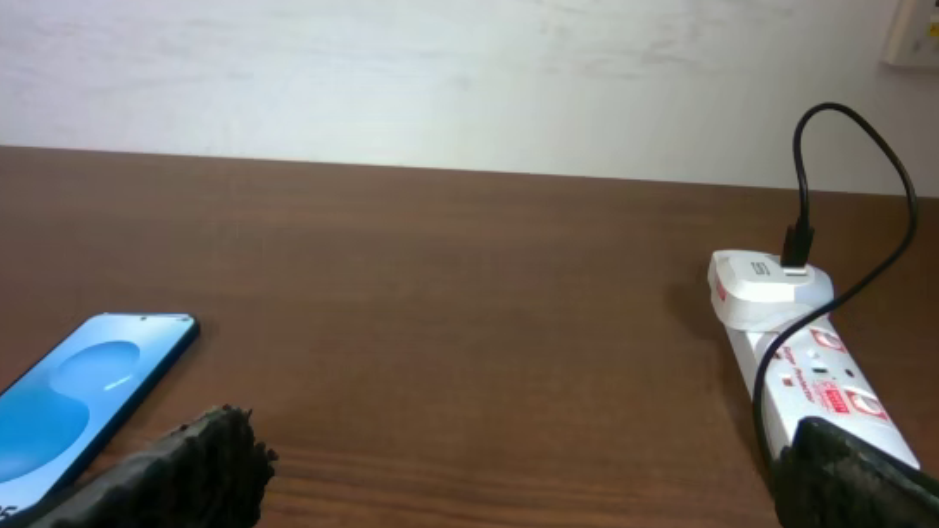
Q: Is this statement true or false: the white adapter seen at (765, 295) is not to the right of the phone seen at (49, 425)?
A: false
Q: If the robot visits the white adapter seen at (765, 295) first and then the phone seen at (49, 425), which way does it travel between them, right or left?
A: left
